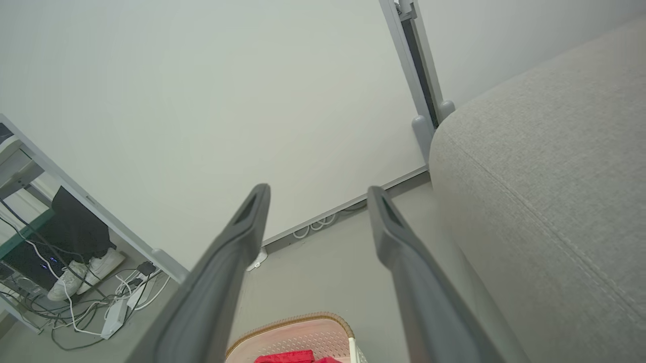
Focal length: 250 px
**Question:** Report the depth value at pixel (385, 142). (in cm)
**Answer:** 70.3 cm.

**Question:** Find the real distance, not the image one, between the seat near (555, 191) and the basket near (292, 325). (in cm)
**Answer:** 46.0 cm.

**Question:** Now determine: pixel (73, 84) or the basket near (292, 325), which is farther from the camera?
**Answer:** Pixel (73, 84).

**Question:** how far away is pixel (73, 84) from pixel (586, 282)
(in cm)
**Answer:** 93.3 cm.

**Question:** Is the camera closer to pixel (47, 203) than to the seat near (555, 191)? (yes/no)
**Answer:** No.

**Question:** Need depth of pixel (108, 319) from the camera. (in cm)
**Answer:** 104.1 cm.

**Question:** For the log: distance between pixel (108, 319) and pixel (47, 203)? (in cm)
**Answer:** 84.3 cm.

